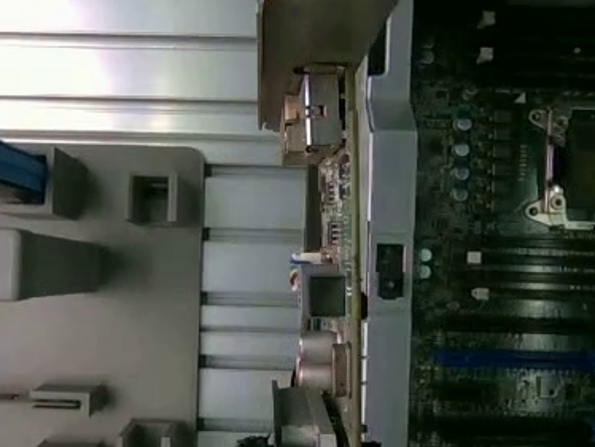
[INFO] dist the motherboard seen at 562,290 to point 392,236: 197 millimeters.
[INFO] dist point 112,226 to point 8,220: 65 millimeters.
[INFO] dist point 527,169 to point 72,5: 298 millimeters.
